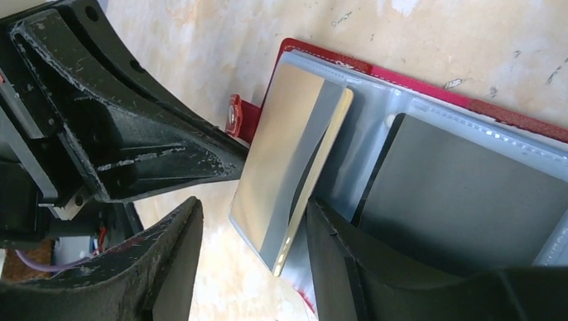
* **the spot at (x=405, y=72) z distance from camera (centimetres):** 13
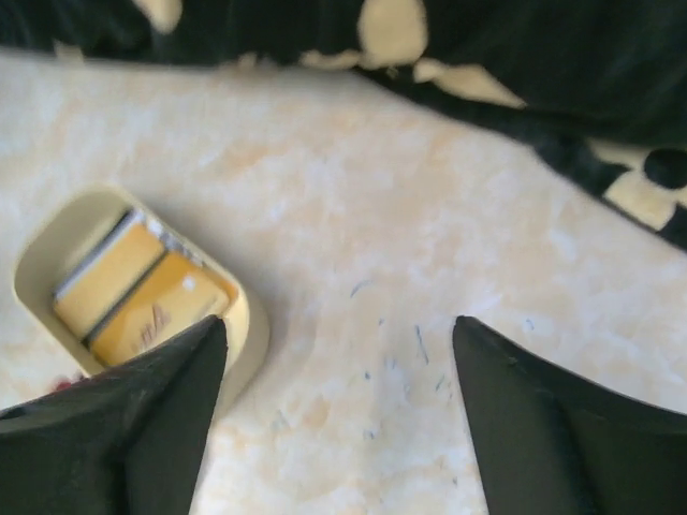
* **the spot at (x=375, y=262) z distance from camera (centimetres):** 31
